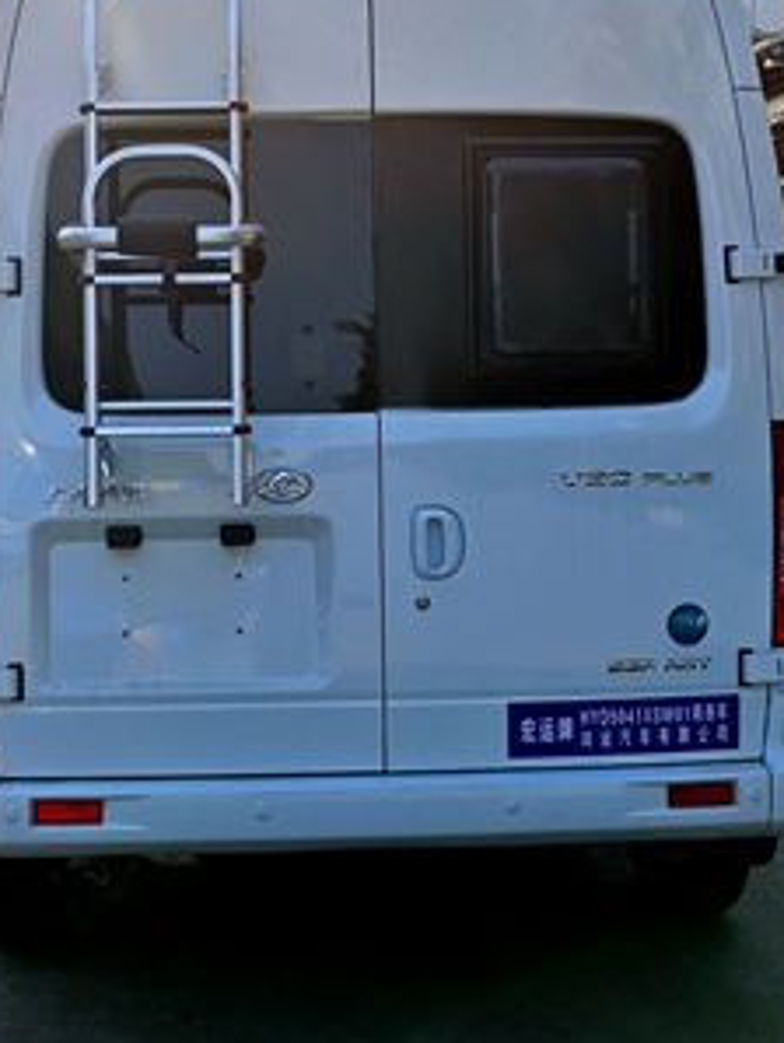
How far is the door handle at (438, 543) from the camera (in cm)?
262.6
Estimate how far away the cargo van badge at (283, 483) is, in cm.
262.0
